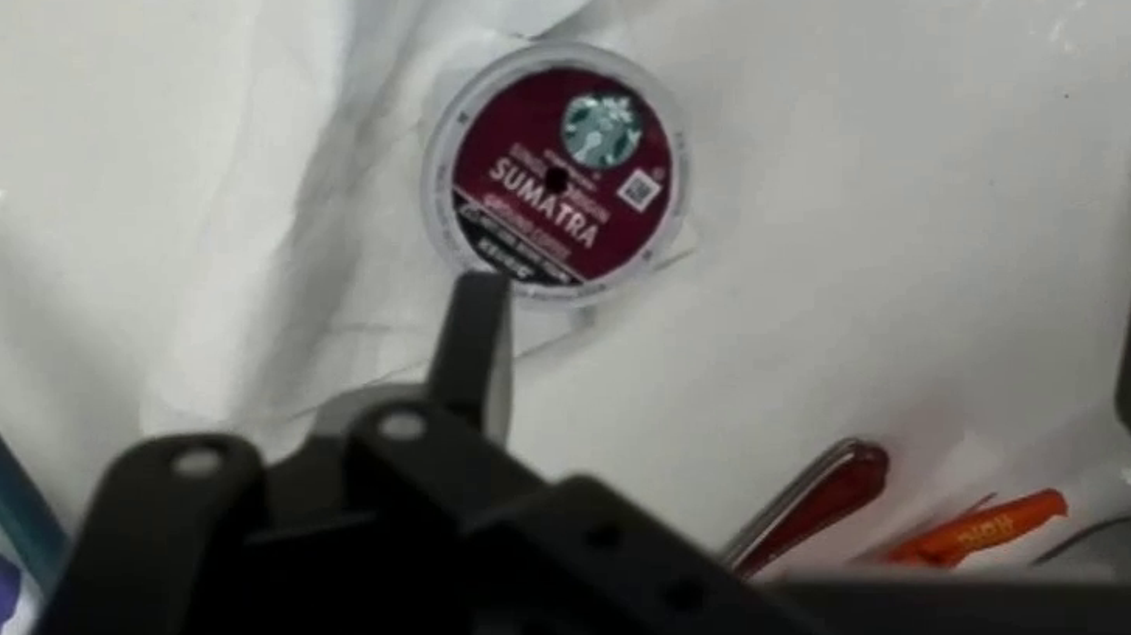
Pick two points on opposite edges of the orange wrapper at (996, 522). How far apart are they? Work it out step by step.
Real span ≈ 4.0 cm
Endpoints: (905, 563), (1060, 495)
Span in pixels = √((1060 - 905)² + (563 - 495)²) = 169 px
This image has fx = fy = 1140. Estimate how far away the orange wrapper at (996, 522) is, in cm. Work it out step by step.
Distance = focal length · real span / span in pixels = 1140 · 4.0 / 169 = 27.0 cm
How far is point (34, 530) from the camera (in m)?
0.208
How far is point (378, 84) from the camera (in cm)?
21.5
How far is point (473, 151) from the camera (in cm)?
19.5
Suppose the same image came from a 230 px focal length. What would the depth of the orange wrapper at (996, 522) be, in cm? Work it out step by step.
Distance = focal length · real span / span in pixels = 230 · 4.0 / 169 = 5.4 cm
